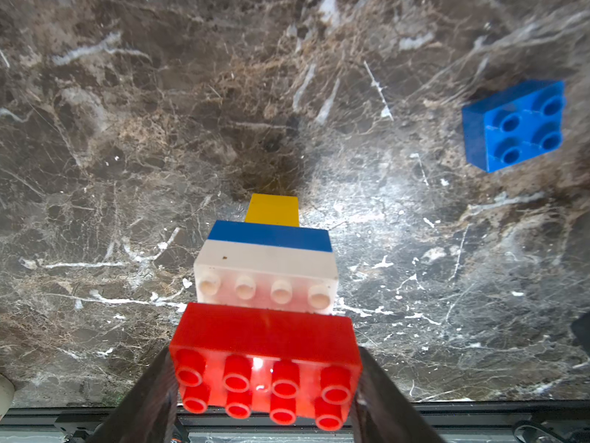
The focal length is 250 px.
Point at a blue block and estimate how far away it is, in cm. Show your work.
Pixel: (512, 122)
Opposite edges: (504, 90), (528, 158)
Size in the image = √((528 - 504)² + (158 - 90)²) = 72 px
True size ≈ 3.5 cm
Distance from the camera = focal length × true size / size in the image = 250 × 3.5 / 72 = 12.2 cm
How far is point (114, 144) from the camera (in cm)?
16.8
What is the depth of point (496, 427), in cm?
27.2
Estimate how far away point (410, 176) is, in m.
0.158
